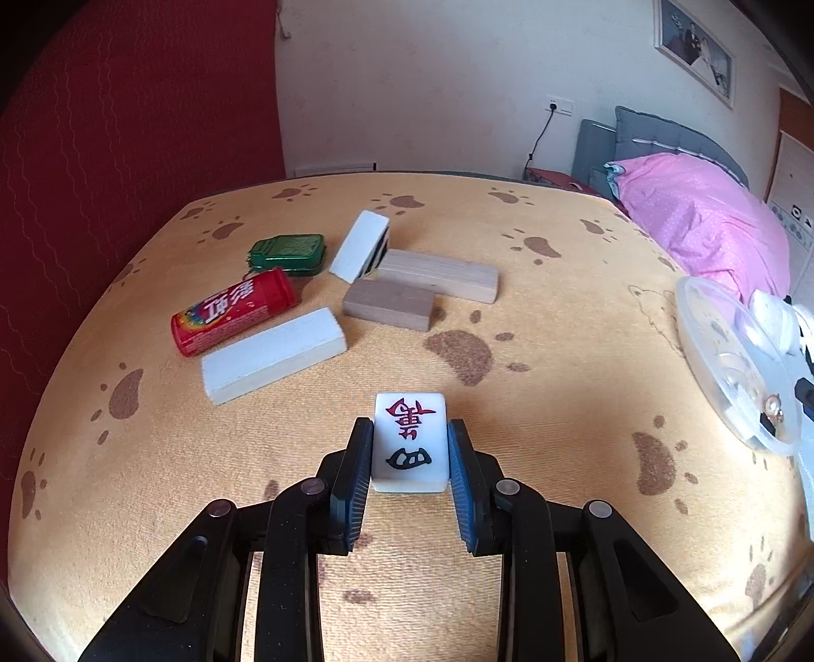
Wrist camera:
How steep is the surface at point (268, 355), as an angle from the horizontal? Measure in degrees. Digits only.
4

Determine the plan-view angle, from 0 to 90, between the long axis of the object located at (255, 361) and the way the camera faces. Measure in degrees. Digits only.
58

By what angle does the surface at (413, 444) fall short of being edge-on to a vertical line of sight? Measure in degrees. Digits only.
87

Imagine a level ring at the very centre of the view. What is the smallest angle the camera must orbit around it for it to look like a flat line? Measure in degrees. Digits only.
45

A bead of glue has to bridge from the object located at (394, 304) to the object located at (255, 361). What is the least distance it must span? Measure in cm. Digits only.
1.5

